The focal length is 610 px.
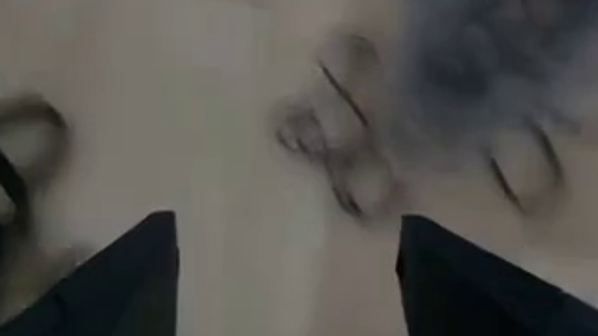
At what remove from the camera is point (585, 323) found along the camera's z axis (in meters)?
0.069

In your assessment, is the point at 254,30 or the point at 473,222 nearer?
the point at 473,222

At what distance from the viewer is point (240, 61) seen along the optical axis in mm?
301

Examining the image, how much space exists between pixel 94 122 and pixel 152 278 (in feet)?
0.755

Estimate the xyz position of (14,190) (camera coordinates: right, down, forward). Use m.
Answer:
(-0.130, 0.010, 0.265)

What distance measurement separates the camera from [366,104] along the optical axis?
29.5cm

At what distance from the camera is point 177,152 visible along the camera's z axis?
0.289 meters

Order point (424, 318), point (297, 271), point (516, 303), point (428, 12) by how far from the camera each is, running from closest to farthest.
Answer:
1. point (516, 303)
2. point (424, 318)
3. point (297, 271)
4. point (428, 12)

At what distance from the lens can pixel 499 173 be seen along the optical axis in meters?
0.286

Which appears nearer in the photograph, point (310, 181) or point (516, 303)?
point (516, 303)

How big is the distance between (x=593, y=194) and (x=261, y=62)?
0.528 feet

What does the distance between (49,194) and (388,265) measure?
0.534ft

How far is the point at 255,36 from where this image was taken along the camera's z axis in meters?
0.304

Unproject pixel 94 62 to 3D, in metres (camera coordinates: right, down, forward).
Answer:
(-0.105, -0.054, 0.302)

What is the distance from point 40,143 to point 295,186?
127 millimetres

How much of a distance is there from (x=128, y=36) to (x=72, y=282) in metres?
0.251

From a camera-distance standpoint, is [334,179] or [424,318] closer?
[424,318]

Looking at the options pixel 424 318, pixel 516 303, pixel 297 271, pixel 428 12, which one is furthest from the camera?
pixel 428 12

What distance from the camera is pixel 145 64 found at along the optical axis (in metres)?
0.301

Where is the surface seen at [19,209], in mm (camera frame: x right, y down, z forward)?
(-128, 19, 266)

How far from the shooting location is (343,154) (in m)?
0.289

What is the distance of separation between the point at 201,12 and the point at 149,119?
6.3 centimetres

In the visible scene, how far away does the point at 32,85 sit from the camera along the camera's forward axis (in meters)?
0.298
